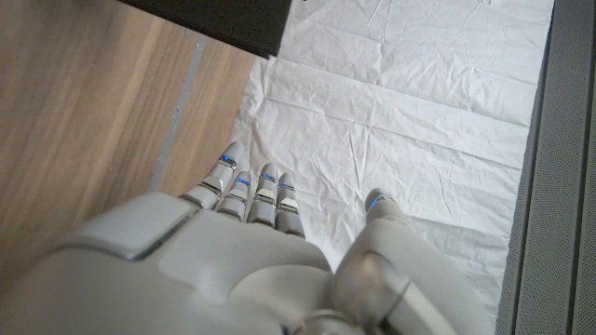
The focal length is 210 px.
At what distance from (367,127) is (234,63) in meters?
0.367

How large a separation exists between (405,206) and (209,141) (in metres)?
0.509

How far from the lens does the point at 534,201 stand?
45.91 inches

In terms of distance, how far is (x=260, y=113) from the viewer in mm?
538

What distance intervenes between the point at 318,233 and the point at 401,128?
353mm

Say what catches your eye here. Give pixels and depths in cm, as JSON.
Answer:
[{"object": "album", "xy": [223, 19], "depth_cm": 10.4}]

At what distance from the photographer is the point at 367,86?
57.8 centimetres

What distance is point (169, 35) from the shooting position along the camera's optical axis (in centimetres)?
20.8

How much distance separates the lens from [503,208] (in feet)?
1.948

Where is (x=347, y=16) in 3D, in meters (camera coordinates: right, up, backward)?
(0.153, 0.411, -0.587)

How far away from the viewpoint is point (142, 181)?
0.230 meters

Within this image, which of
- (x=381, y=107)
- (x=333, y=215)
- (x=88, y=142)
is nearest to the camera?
(x=88, y=142)

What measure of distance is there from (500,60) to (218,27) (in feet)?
2.874

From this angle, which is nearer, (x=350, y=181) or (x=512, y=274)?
(x=350, y=181)

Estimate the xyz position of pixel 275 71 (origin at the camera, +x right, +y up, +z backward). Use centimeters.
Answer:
(-5.1, 25.3, -55.7)

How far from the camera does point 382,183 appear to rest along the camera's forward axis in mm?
553

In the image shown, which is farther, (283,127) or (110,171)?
(283,127)

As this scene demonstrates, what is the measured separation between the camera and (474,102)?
23.88 inches
